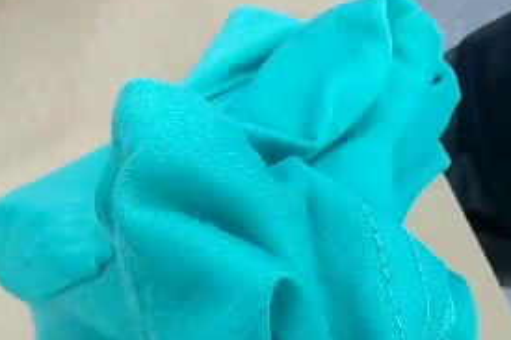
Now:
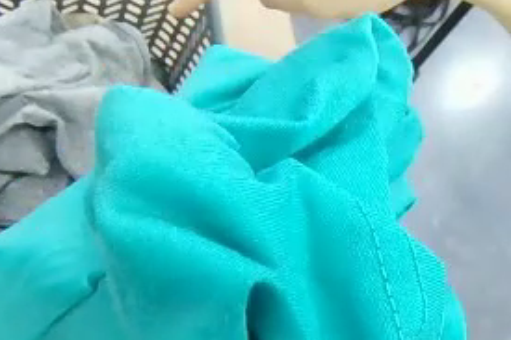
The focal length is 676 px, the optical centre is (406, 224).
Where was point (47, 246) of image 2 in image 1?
moved
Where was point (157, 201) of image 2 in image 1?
moved
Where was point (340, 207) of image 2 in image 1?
moved
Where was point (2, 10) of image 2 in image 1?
out of view
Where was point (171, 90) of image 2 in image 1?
out of view
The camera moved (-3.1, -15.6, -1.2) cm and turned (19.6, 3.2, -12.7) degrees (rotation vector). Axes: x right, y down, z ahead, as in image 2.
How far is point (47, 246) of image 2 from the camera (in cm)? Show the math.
Match in image 1: it moved, so can't triangulate
Estimated depth ~ 12.0 cm
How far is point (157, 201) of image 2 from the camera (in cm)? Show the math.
Match in image 1: it moved, so can't triangulate
Estimated depth ~ 9.5 cm
